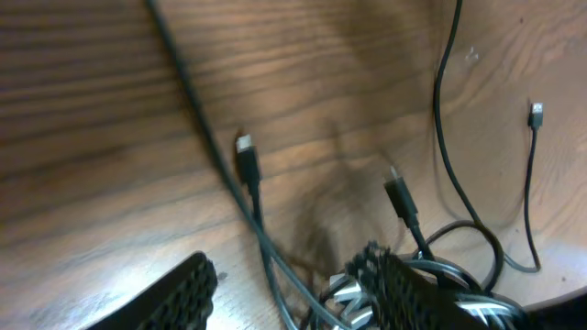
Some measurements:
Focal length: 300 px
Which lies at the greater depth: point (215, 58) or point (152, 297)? Point (215, 58), by depth.
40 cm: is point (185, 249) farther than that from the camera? no
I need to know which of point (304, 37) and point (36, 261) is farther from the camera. Point (304, 37) is farther.
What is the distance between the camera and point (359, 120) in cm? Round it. Point (359, 120) sits about 21 cm away.
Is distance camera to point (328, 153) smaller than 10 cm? no
